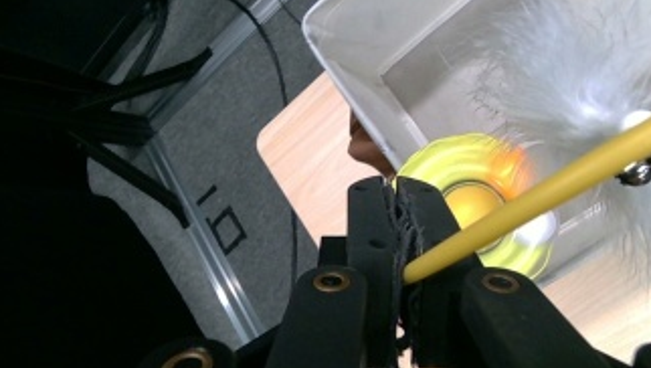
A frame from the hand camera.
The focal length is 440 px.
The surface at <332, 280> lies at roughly 8cm from the camera.
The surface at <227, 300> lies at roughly 144cm from the camera.
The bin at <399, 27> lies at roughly 47cm from the camera.
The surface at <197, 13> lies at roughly 150cm from the camera.
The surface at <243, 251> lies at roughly 141cm from the camera.
